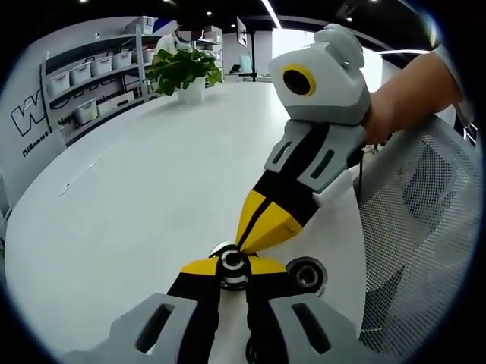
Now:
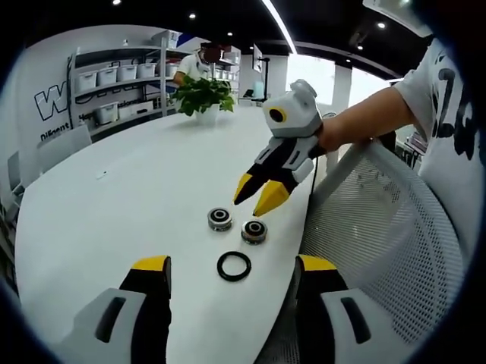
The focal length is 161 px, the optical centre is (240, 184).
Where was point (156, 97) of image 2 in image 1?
[136, 86]
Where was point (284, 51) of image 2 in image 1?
[267, 27]
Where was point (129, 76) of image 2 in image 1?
[104, 69]
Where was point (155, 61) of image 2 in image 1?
[131, 49]
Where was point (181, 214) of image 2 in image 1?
[162, 255]
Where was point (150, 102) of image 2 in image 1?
[131, 92]
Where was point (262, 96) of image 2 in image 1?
[250, 71]
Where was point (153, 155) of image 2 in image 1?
[124, 150]
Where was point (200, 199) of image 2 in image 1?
[189, 218]
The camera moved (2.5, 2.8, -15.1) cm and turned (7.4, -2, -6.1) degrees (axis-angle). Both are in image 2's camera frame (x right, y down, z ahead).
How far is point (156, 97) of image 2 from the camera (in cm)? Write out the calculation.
Same point in image 1: (136, 86)
Lens distortion: too large to triangulate
Depth by eye ≈ 232.0 cm
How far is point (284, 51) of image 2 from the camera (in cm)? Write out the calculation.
Same point in image 1: (267, 27)
Lens distortion: too large to triangulate
Depth by eye ≈ 401.1 cm
